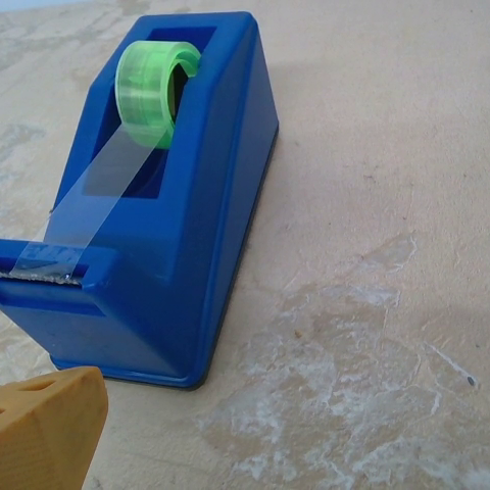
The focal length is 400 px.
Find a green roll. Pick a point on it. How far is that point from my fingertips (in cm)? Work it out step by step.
Where the fingertips would meet: pixel (306, 387), depth ≈ 9.4 cm
Green roll: pixel (153, 70), depth ≈ 14.1 cm
Forward = object depth − fingertip depth = 14.1 − 9.4 = 4.7 cm
Right of the fingertips ≈ -5.4 cm
Down from the fingertips ≈ -9.4 cm
Straight-line distance = √(forward² + right² + down²) = √(4.7² + (-5.4)² + (-9.4)²) = 11.8 cm
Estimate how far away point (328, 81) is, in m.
0.26
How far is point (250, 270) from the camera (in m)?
0.18
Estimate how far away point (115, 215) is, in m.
0.14
